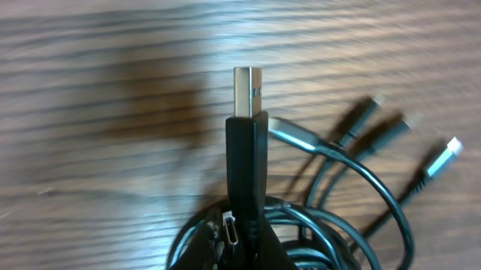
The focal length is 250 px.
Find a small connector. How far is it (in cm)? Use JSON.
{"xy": [248, 75], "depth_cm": 7.6}
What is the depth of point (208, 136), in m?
0.12
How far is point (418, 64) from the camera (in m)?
0.14
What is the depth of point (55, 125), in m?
0.10
